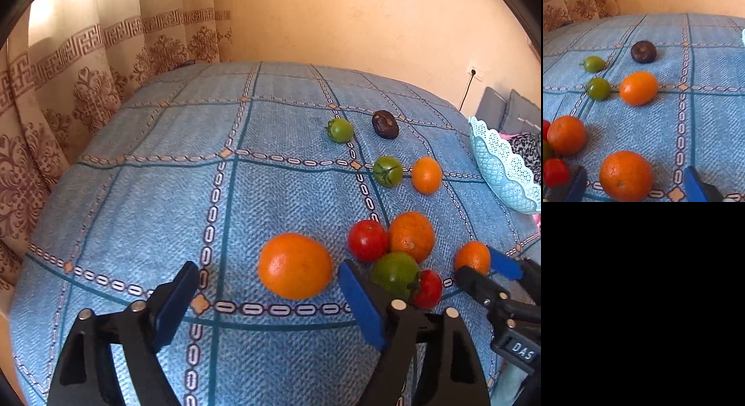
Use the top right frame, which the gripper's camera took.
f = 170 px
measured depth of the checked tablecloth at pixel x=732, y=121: 6.0 in
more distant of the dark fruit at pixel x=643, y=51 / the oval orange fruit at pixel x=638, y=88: the dark fruit
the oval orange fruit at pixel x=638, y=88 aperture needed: 1.7 in
